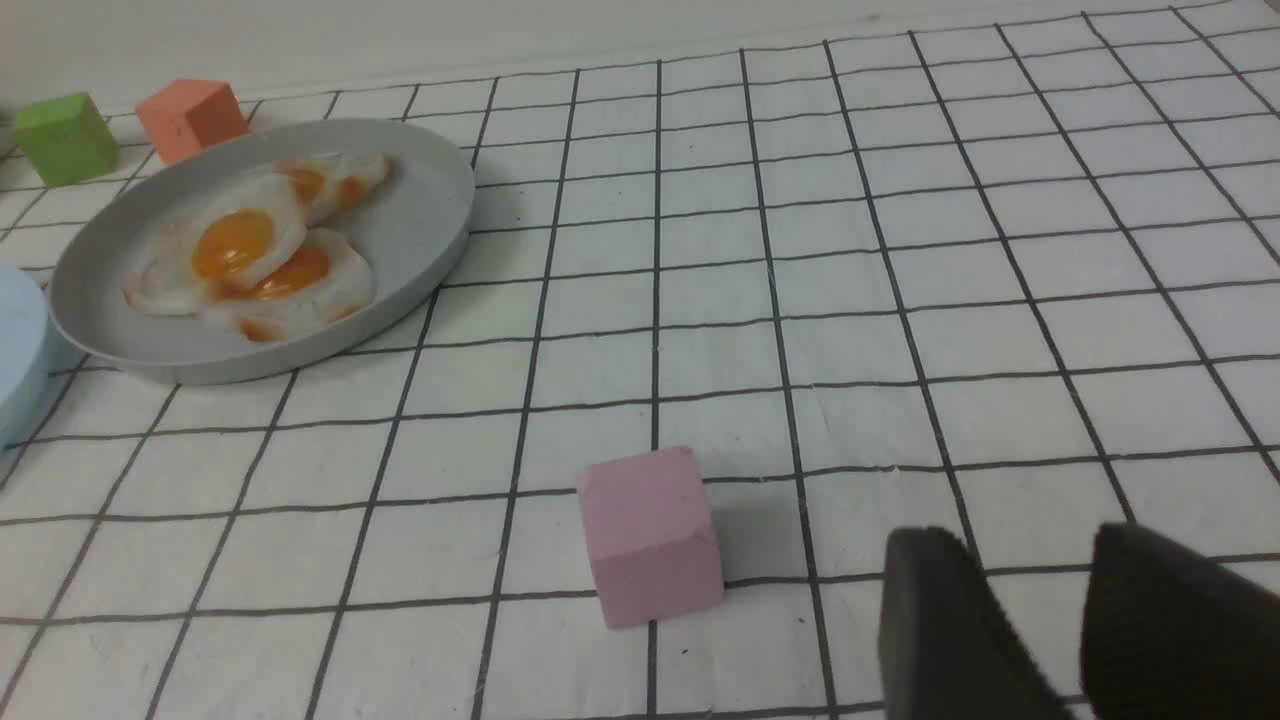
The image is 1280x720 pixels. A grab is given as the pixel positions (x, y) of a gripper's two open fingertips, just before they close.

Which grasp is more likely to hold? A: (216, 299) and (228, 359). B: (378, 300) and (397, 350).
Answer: B

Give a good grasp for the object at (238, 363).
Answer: [[306, 328], [324, 395]]

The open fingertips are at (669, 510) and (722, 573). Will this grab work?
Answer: No

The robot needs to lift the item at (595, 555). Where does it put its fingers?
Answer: [[558, 575], [749, 538]]

